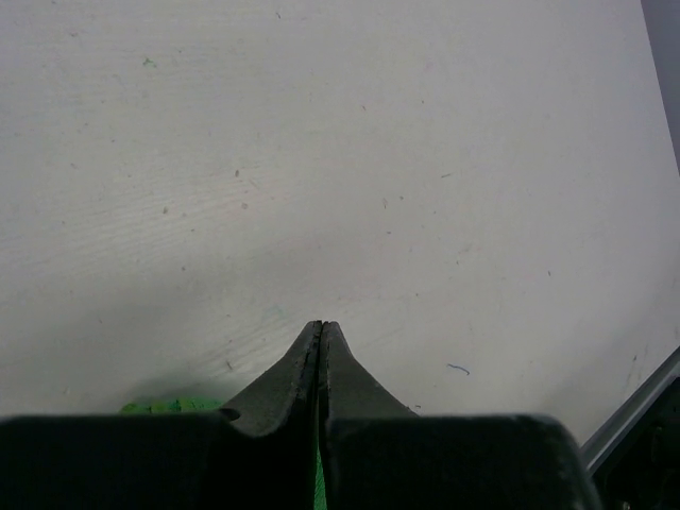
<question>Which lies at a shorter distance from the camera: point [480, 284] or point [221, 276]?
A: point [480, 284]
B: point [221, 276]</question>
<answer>B</answer>
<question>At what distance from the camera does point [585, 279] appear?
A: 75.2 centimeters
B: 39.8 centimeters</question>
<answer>B</answer>
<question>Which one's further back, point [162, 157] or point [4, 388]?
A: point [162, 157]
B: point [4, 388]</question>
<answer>A</answer>
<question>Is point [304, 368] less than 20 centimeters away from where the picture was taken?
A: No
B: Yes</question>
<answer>B</answer>
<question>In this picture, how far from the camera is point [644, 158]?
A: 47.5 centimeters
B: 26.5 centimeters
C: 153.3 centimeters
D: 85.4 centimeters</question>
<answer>A</answer>
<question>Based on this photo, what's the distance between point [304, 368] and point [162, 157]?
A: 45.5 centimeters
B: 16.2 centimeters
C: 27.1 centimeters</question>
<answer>B</answer>
